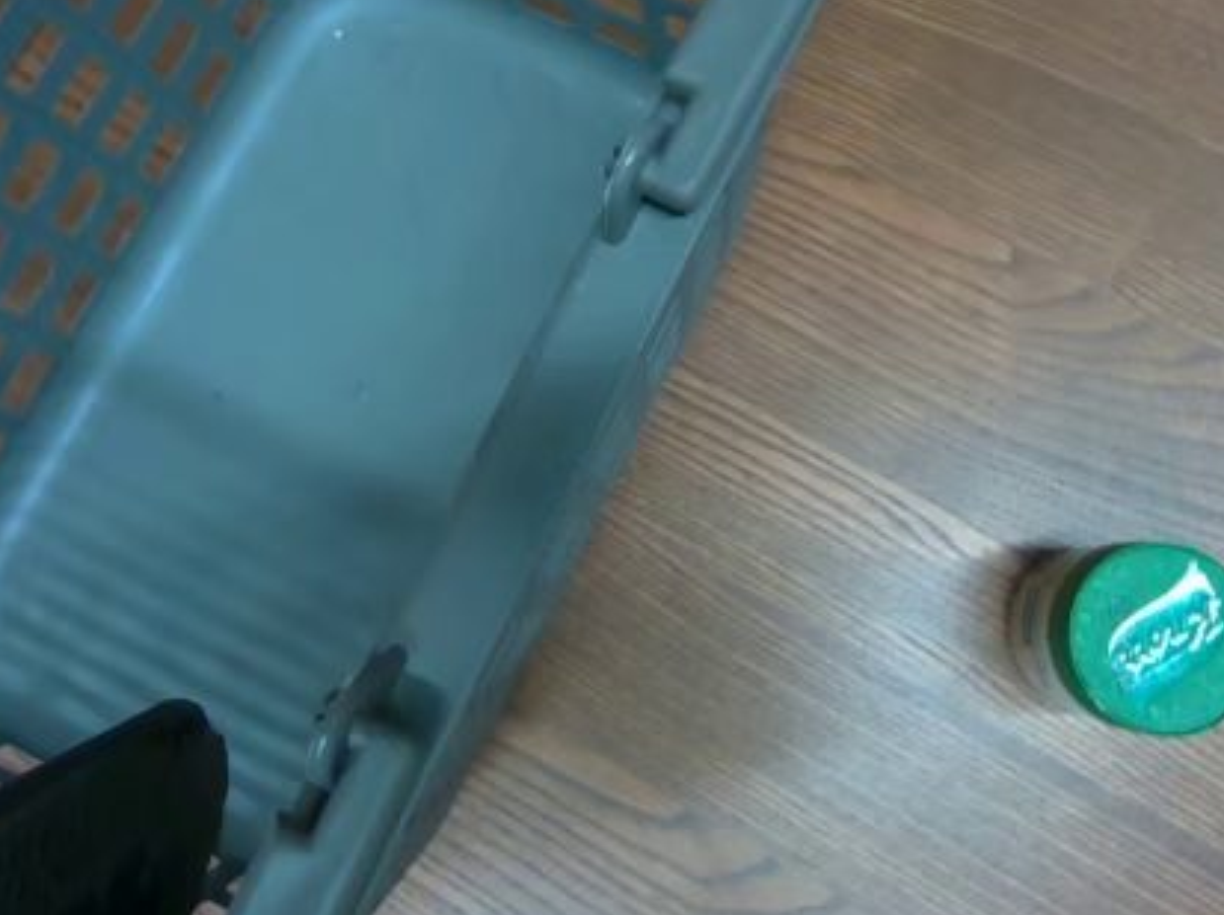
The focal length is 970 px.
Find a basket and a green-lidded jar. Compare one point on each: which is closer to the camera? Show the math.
Basket: pixel (274, 158), depth ≈ 44.3 cm
Green-lidded jar: pixel (1130, 611), depth ≈ 32.6 cm
Depths: 32.6 < 44.3
Closer to the camera: green-lidded jar
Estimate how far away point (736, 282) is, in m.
0.44
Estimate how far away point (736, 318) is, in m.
0.44
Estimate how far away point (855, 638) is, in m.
0.41
